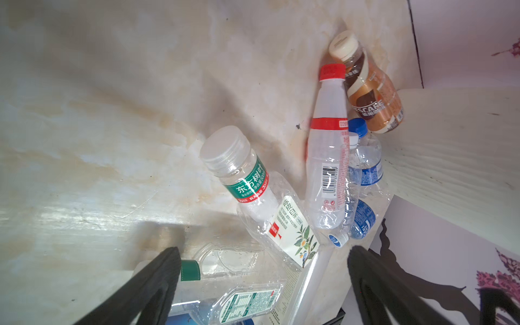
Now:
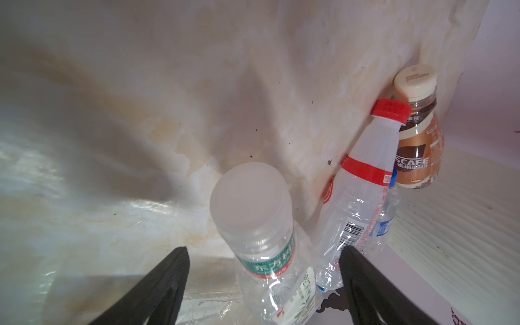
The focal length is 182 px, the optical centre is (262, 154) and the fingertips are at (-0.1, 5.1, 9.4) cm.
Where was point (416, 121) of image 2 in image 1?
[356, 73]
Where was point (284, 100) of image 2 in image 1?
[236, 87]
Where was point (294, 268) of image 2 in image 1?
[271, 192]
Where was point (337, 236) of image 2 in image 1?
[319, 181]
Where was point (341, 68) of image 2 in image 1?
[273, 55]
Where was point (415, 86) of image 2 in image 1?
[341, 48]
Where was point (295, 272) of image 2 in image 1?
[274, 196]
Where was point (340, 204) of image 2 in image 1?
[316, 156]
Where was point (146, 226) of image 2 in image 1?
[171, 185]
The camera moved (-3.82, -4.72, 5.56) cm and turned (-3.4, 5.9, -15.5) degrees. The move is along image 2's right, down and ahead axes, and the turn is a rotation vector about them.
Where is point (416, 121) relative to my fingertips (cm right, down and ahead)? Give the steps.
Same point in image 1: (356, 73)
Lens distortion: small
Without the rotation = (356, 73) rotated by (3.4, -5.9, 15.5) degrees = (354, 90)
Shift in x = 354 − 416 = -62 px
Pixels from centre = 354 − 262 = 92 px
Depth = (focal length × move right − pixels from centre × move ahead) / shift = (182 × (-3.82) − 92 × 5.56) / (-62) = (-695.24 − 511.52) / (-62) = -1206.76 / (-62) = 19.5 cm
Right of the camera = (x − centre x) × depth / focal length = (416 − 262) × 19.5 / 182 = 16.5 cm
Down from the camera = (y − centre y) × depth / focal length = (121 − 154) × 19.5 / 182 = -3.5 cm
Offset = (right, down, depth) − fingertips = (16.5, -3.5, 19.5) − (-0.1, 5.1, 9.4) = (16.6, -8.6, 10.1) cm
Between the fingers? no
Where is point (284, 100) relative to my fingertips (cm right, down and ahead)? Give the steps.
Same point in image 1: (236, 87)
Lens distortion: small
Without the rotation = (236, 87) rotated by (3.4, -5.9, 15.5) degrees = (237, 66)
Shift in x = 237 − 284 = -47 px
Pixels from centre = 237 − 262 = -25 px
Depth = (focal length × move right − pixels from centre × move ahead) / shift = (182 × (-3.82) − (-25) × 5.56) / (-47) = (-695.24 − (-139)) / (-47) = -556.24 / (-47) = 11.8 cm
Right of the camera ≈ 1.4 cm
Down from the camera ≈ -3.3 cm
Offset = (right, down, depth) − fingertips = (1.4, -3.3, 11.8) − (-0.1, 5.1, 9.4) = (1.5, -8.4, 2.4) cm
Between the fingers? no
